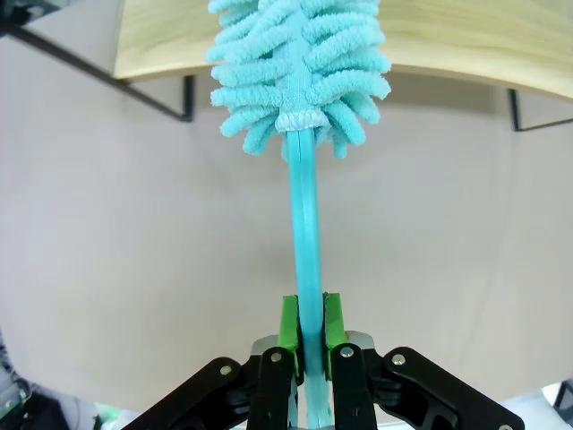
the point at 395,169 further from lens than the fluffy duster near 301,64 Yes.
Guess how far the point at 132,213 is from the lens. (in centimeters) Maybe 35.2cm.
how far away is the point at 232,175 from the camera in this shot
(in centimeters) About 34.6cm.
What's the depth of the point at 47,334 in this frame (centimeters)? Somewhere near 37.7cm.
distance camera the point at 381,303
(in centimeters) It's 35.9cm away.
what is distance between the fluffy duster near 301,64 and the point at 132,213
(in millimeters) Somewhere around 310mm.
